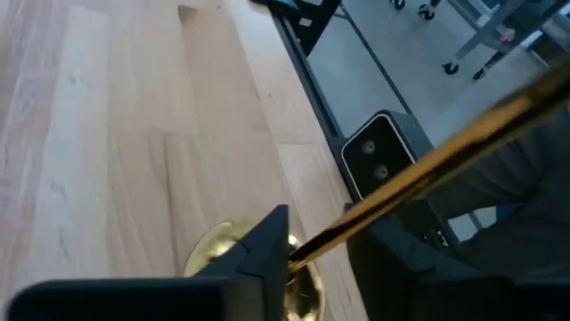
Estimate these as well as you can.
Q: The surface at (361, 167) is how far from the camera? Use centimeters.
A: 17.8 cm.
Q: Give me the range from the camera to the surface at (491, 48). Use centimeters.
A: 331.7 cm.
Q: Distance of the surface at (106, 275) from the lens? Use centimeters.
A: 11.0 cm.
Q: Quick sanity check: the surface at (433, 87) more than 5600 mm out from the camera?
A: No.
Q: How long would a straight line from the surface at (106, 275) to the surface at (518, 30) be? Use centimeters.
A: 417.9 cm.
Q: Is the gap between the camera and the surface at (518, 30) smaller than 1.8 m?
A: No.
